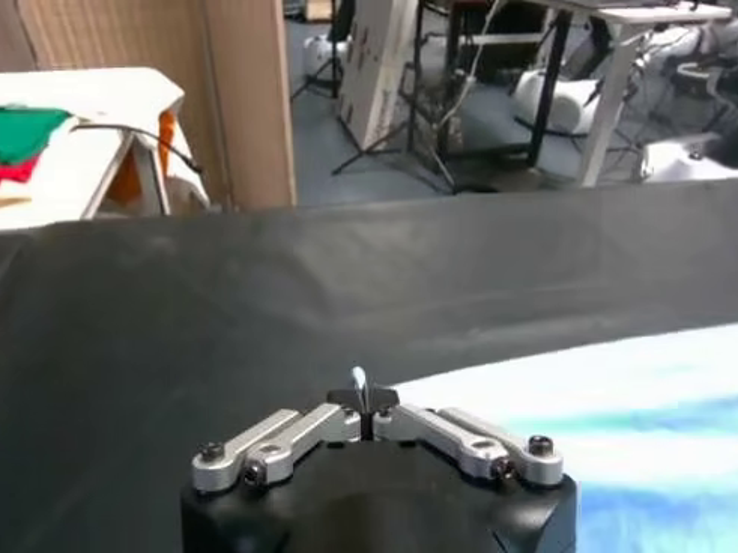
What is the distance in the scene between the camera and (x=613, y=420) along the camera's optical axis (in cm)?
29.1

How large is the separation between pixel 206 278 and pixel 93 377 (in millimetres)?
122

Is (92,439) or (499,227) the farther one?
(499,227)

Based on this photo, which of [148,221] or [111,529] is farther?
[148,221]

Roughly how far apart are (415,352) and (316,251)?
151 mm

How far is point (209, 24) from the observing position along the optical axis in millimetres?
1581

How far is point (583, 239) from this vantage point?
0.445 meters

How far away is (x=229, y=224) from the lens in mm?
491

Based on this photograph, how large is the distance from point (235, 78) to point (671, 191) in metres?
1.401

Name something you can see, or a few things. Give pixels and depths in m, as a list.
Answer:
- shirt [644, 406]: 0.298 m

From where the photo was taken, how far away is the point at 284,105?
1.378 meters

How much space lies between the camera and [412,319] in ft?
1.216

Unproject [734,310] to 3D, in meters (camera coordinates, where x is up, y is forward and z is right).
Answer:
(-0.024, 0.366, 0.262)

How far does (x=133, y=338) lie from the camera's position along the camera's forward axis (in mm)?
363

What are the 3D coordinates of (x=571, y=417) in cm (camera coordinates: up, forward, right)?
(-8.2, 29.4, 11.8)

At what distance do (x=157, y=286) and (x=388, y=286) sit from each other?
0.648 ft

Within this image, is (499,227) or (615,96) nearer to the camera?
(499,227)

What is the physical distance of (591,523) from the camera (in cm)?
24.4
